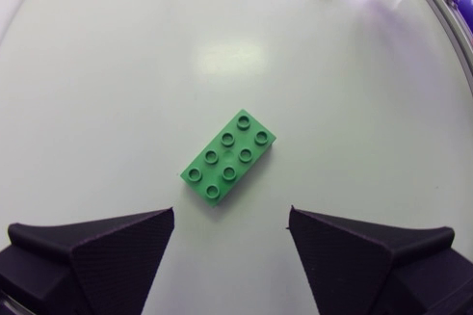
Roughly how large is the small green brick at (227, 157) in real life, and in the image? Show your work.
Physical size ≈ 6.1 cm
Endpoints: (197, 192), (258, 123)
Size in pixels = √((258 - 197)² + (192 - 123)²) = 92 px
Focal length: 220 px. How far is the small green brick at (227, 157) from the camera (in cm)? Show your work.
Distance from the camera = focal length · physical size / size in pixels = 220 · 6.1 / 92 = 14.6 cm
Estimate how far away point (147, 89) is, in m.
0.175
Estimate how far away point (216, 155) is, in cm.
14.1
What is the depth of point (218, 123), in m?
0.169
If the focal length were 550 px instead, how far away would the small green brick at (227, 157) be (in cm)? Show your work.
Distance from the camera = focal length · physical size / size in pixels = 550 · 6.1 / 92 = 36.5 cm
